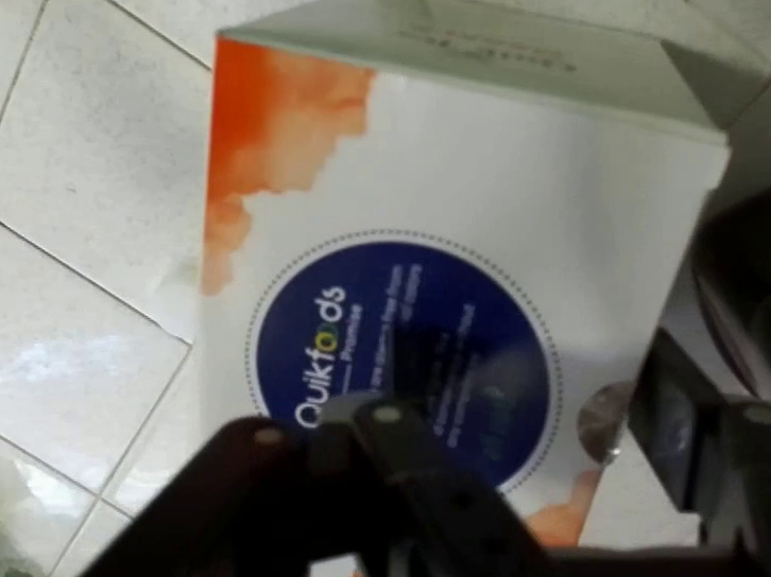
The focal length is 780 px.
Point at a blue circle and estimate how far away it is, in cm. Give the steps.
Location: (390, 321)
Edge pixels: (267, 308), (548, 391)
Span in pixels = √((548 − 267)² + (391 − 308)²) = 293 px
True span ≈ 5.9 cm
Depth = focal length × true span ÷ span in pixels = 780 × 5.9 ÷ 293 = 15.7 cm
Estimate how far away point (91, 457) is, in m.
0.374
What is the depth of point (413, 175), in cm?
14.2
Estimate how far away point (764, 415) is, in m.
0.125
